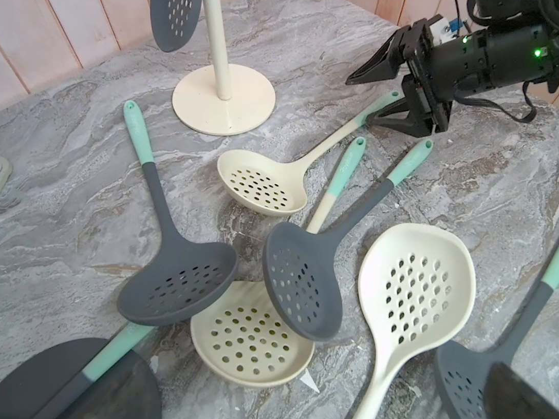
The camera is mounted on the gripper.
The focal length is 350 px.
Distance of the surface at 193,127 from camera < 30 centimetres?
No.
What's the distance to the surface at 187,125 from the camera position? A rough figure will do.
Somewhere near 45 centimetres.
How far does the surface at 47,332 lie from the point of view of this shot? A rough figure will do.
33 centimetres, roughly.
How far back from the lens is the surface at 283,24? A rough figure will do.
It's roughly 59 centimetres from the lens.
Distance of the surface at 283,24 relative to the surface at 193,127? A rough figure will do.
About 27 centimetres, straight-line.
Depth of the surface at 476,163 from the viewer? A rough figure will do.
The depth is 43 centimetres.
